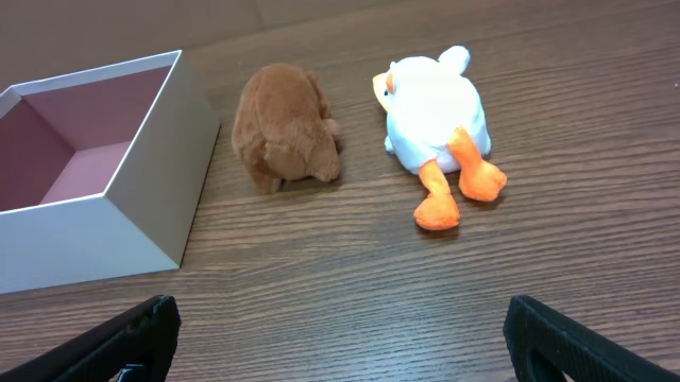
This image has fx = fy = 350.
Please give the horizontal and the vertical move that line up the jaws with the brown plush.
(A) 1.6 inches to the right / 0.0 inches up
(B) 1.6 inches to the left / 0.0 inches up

B

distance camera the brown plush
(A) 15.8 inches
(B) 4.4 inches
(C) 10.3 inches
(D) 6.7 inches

C

